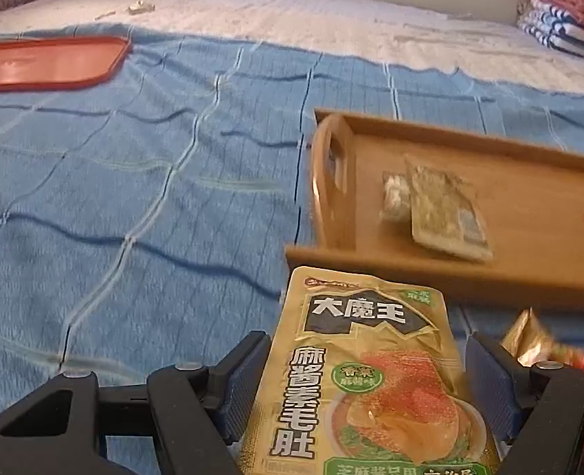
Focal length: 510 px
> What's the distance from my viewpoint to pixel (394,260)?
A: 11 inches
B: 22 inches
A: 11 inches
> Distance from camera: which is greater, pixel (497,383) or pixel (534,153)?
A: pixel (497,383)
B: pixel (534,153)
B: pixel (534,153)
> Is pixel (504,51) in front of pixel (554,304), as seen from the camera?
A: Yes
B: No
B: No
> What's the distance from my viewpoint to pixel (146,278)?
A: 23 inches
B: 11 inches
C: 5 inches
B: 11 inches
